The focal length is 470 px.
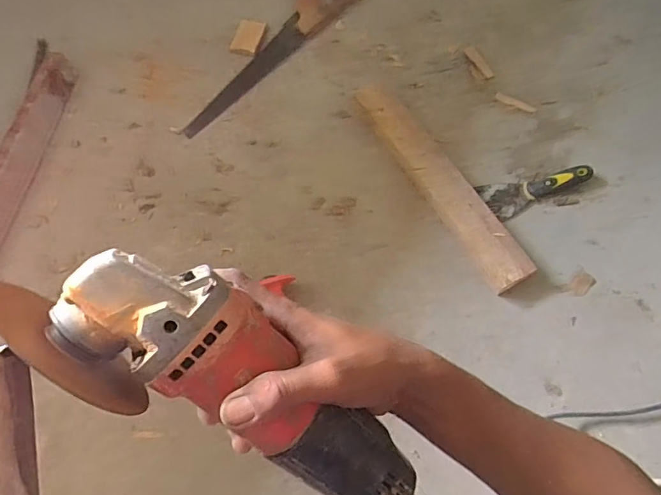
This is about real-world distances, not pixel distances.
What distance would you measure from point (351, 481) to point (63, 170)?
2.560 feet

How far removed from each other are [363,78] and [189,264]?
44.0 centimetres

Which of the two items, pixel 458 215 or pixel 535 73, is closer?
pixel 458 215

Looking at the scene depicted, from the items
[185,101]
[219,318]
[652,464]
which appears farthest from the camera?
[185,101]

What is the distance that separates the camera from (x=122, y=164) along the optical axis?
2.739ft

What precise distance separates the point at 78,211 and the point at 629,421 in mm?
892

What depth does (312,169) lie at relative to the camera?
0.795 meters

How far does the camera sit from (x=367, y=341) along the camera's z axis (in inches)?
11.41

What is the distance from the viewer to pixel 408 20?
2.909 feet

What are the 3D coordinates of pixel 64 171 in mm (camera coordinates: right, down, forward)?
(-462, -132, 840)

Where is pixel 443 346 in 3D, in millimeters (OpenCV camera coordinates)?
(163, 142, 676)

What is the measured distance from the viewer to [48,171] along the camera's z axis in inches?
33.06

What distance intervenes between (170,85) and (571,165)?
715 millimetres

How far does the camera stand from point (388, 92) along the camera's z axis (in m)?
0.814

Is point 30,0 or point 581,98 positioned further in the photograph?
point 30,0

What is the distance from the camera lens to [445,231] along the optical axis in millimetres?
718

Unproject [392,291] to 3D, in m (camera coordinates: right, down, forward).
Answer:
(0.093, 0.066, 0.706)

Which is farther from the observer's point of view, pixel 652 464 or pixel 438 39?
pixel 438 39

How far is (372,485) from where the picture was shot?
29.6 cm

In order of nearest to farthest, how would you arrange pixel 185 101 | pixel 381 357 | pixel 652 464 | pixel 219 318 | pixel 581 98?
1. pixel 219 318
2. pixel 381 357
3. pixel 652 464
4. pixel 581 98
5. pixel 185 101

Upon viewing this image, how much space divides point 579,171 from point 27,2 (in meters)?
1.079

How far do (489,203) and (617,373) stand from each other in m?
0.303

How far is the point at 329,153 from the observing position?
2.613 ft
